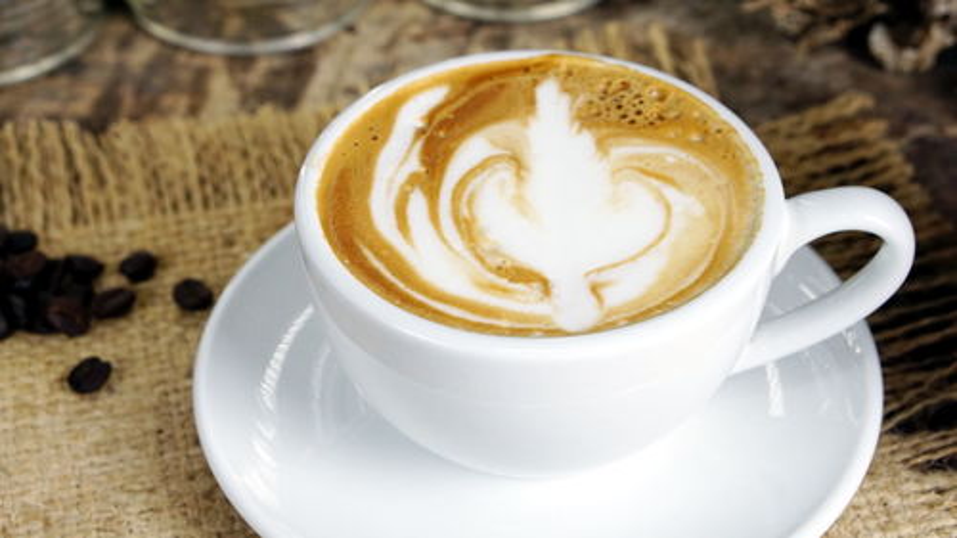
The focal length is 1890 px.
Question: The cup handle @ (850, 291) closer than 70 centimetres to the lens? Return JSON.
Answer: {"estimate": true}

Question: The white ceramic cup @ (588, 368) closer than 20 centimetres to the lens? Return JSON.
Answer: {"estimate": false}

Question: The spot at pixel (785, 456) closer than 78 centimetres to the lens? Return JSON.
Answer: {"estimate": true}

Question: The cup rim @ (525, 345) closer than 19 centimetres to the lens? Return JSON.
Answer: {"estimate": false}

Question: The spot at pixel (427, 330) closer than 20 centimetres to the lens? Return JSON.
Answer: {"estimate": false}

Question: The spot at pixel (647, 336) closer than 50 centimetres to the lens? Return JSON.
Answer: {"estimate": true}

